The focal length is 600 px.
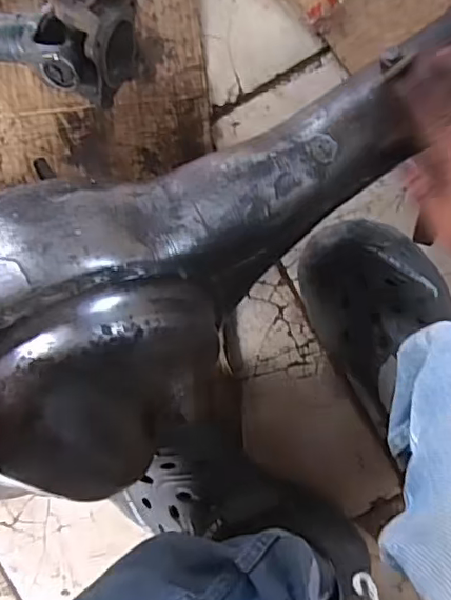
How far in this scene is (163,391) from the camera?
433 millimetres

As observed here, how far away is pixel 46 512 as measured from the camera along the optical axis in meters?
0.630

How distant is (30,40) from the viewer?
492 mm

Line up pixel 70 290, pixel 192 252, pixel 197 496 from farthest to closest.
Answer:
1. pixel 197 496
2. pixel 192 252
3. pixel 70 290

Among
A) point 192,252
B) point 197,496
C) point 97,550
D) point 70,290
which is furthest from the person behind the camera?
point 97,550

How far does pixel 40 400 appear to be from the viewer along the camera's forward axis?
0.345m

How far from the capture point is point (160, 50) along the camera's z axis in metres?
0.548

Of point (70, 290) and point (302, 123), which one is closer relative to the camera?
point (70, 290)

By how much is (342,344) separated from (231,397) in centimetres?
13.6

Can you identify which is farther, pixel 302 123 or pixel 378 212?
pixel 378 212

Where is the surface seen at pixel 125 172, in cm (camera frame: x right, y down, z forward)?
(-9.4, -12.1, 57.0)

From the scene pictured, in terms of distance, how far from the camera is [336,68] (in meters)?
0.538

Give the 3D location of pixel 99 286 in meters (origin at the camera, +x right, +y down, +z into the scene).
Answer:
(-0.073, -0.008, 0.354)

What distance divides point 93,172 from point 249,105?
0.160m

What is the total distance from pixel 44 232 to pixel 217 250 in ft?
0.373

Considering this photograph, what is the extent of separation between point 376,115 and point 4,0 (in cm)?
36.8

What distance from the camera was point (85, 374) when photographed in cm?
35.0

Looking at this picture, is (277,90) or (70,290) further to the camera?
(277,90)

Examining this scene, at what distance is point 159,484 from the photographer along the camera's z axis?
1.811 feet

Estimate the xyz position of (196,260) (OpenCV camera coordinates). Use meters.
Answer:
(-0.019, -0.026, 0.399)

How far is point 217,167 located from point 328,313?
0.184 m

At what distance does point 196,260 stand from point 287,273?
191 mm

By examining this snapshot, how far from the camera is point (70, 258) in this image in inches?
13.62
